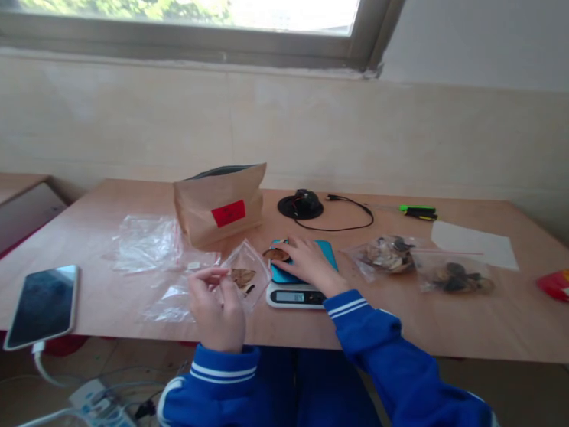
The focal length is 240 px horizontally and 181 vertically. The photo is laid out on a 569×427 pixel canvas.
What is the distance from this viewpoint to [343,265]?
0.51 meters

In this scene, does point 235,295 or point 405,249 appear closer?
point 235,295

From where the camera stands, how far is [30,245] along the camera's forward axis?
497 mm

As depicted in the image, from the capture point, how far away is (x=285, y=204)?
663 millimetres

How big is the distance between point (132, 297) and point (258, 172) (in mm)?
367

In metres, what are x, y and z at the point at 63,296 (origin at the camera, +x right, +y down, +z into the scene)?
(-0.367, 0.183, 0.399)

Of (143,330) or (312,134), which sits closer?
(143,330)

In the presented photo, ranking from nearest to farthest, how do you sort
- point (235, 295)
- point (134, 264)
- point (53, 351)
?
point (235, 295), point (134, 264), point (53, 351)

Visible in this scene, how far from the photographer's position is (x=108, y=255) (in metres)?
0.49

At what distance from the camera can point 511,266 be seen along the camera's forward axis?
532mm

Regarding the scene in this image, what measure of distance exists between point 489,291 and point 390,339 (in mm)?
311

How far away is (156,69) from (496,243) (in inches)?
36.00

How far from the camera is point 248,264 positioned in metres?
0.41

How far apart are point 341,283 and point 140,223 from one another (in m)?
0.45

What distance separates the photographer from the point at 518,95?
493 mm

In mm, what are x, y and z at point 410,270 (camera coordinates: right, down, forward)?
(243, 147, 480)

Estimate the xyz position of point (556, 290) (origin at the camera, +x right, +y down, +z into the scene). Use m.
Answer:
(0.505, 0.191, 0.466)

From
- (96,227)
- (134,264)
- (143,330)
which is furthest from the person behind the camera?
(96,227)

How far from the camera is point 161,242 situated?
0.52m

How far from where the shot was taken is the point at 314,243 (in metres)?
0.46

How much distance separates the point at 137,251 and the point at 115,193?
1.012ft

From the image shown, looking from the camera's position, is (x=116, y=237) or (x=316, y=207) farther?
(x=316, y=207)

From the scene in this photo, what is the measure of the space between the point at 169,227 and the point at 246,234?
179 mm
